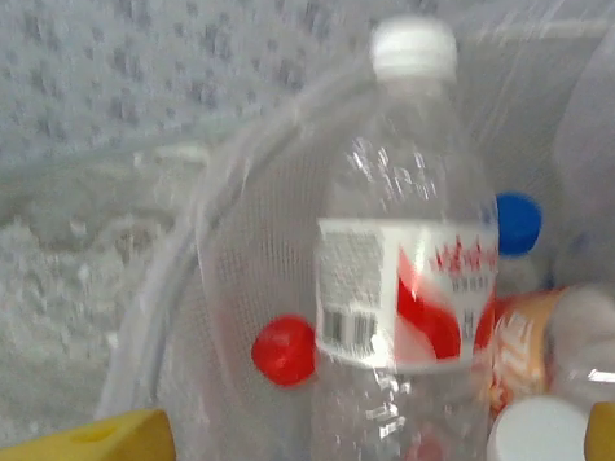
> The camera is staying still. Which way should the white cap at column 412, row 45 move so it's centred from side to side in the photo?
left
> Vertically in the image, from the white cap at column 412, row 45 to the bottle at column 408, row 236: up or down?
down
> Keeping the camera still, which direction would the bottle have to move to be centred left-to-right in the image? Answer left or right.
left
